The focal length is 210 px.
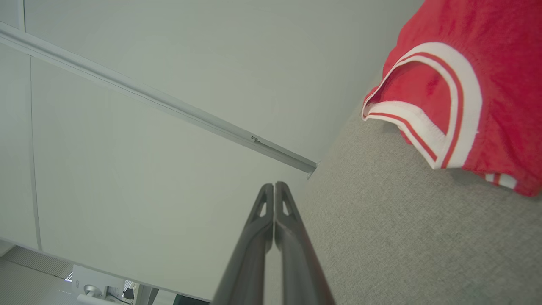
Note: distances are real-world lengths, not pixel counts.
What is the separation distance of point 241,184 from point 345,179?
577 millimetres

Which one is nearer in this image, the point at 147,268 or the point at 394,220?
the point at 394,220

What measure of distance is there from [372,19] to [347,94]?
20.5 cm

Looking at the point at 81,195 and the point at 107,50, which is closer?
the point at 107,50

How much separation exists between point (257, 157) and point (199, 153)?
22.0 centimetres

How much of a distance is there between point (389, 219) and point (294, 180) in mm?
619

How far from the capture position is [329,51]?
61.1 centimetres

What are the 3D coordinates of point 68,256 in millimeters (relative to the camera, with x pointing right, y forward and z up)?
(-1007, 1004, -441)

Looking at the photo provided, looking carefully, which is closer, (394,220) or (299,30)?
(394,220)

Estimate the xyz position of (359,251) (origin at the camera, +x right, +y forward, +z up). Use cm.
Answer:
(10.1, 23.3, -9.3)

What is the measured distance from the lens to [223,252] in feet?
3.35

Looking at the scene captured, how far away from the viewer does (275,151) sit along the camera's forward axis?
0.78m

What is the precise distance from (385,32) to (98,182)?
3.839ft

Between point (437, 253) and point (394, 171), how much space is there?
3.86 inches

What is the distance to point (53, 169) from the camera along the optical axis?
840 mm

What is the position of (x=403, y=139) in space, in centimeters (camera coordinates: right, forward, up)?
(15.7, 24.2, 3.4)

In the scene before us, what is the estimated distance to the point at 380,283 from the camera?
0.19 meters

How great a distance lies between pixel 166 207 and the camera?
0.91 metres

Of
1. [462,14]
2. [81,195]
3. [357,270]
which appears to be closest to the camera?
[462,14]

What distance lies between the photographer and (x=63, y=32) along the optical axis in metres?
0.61

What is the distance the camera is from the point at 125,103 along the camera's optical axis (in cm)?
71.4

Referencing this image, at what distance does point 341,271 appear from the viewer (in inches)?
9.69

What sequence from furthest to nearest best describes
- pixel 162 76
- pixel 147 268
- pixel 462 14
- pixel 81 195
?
1. pixel 147 268
2. pixel 81 195
3. pixel 162 76
4. pixel 462 14
